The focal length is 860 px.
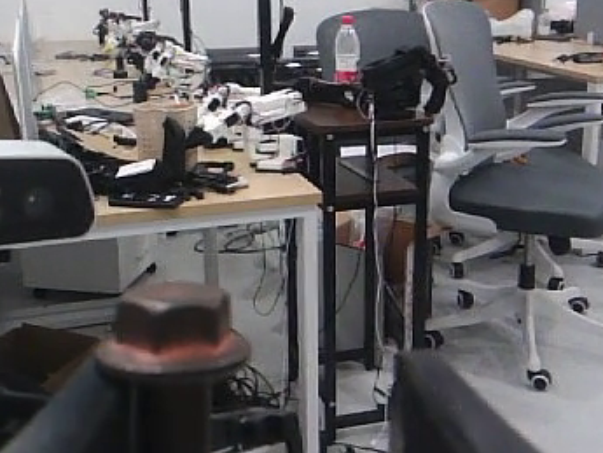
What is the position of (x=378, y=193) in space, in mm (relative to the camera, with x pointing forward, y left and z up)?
(2082, -186, 81)

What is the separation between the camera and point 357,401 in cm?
230.8

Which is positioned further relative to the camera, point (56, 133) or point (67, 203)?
point (56, 133)

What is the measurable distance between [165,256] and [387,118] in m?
1.49

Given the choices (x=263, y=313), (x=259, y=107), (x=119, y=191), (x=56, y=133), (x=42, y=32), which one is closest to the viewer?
(x=119, y=191)

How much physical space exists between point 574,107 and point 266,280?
1.20 meters

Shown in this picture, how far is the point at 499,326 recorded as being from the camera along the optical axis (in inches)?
108.51

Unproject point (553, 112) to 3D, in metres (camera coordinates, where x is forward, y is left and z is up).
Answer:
(2.733, -0.795, 0.361)

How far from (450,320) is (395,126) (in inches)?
36.10

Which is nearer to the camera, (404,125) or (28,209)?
(28,209)

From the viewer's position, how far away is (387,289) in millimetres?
2565

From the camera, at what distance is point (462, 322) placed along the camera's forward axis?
8.895 feet

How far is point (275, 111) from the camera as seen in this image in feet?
6.36

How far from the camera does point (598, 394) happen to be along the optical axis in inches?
93.53

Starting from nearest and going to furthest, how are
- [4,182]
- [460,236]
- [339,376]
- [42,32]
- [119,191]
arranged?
[4,182] → [119,191] → [339,376] → [460,236] → [42,32]

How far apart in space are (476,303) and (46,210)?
272.7cm

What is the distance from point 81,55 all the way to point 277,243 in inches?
48.15

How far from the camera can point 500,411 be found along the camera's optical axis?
2293mm

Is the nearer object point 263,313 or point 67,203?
point 67,203

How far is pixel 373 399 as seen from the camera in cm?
231.7

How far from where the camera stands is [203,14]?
4093 mm

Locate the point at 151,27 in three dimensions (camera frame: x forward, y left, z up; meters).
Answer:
(3.383, 0.604, 0.801)

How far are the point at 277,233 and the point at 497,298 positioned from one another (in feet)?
3.21
